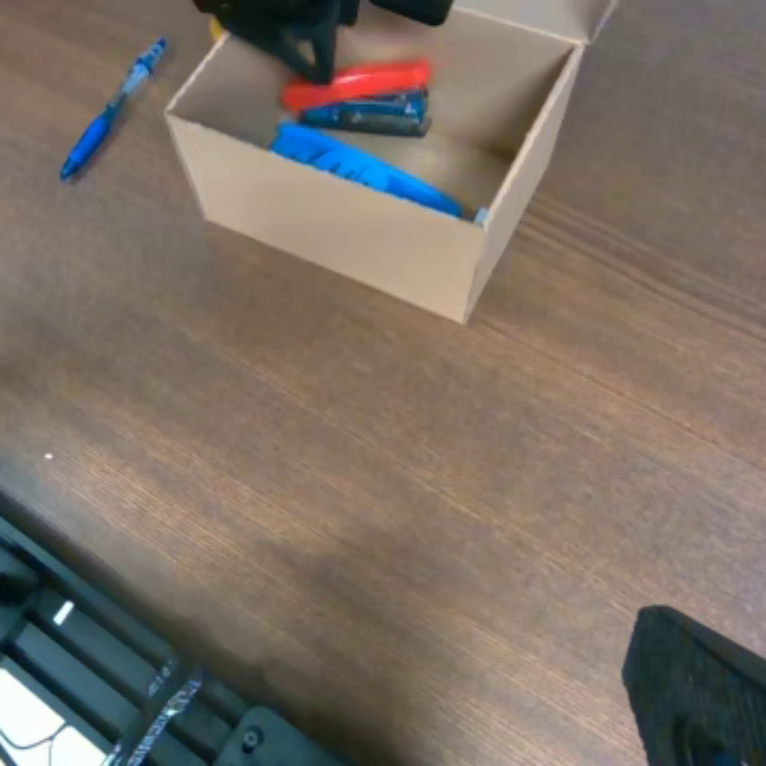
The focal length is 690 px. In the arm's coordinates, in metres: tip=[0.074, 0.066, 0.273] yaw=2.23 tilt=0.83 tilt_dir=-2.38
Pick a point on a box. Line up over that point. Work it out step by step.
Box: pixel (507, 50)
Where the gripper would land: (360, 661)
Gap right in the picture ≈ 0.096 m
Gap up in the picture ≈ 0.329 m
Picture right, in the arm's axes = (cos(yaw), sin(yaw)) = (cos(2.23), sin(2.23)) = (-0.612, 0.790)
Picture up, in the arm's axes = (-sin(yaw), cos(yaw)) = (-0.790, -0.612)
Move = gap right × picture right + gap up × picture up = 0.096 × (-0.612, 0.790) + 0.329 × (-0.790, -0.612) = (-0.319, -0.126) m
New position = tip + move = (0.074, 0.066) + (-0.319, -0.126) = (-0.245, -0.060) m
Length of the move = √((-0.319)² + (-0.126)²) = 0.343 m
Lined up to begin with (within 0.02 m)? 0.343 ≥ 0.02, so no
